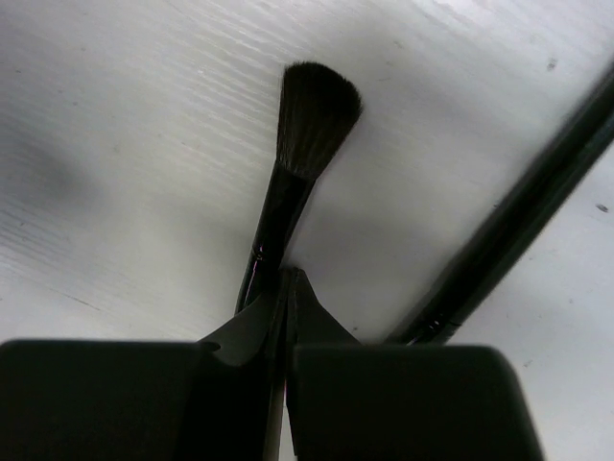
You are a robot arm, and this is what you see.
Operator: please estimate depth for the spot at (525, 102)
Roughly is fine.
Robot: 4 inches, roughly.
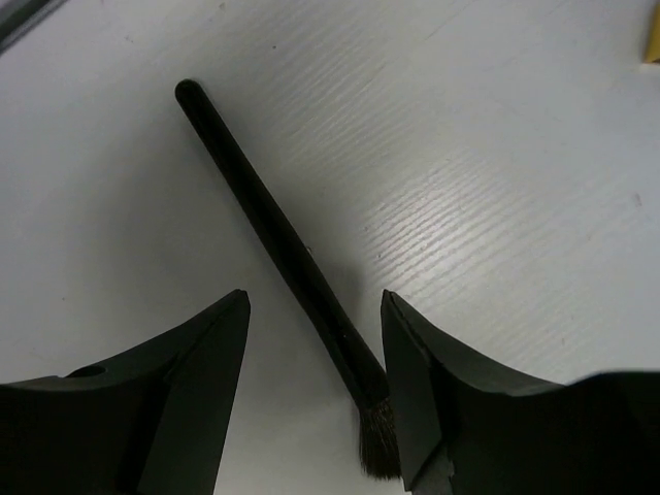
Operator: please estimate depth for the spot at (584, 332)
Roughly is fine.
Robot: 7 inches, roughly.
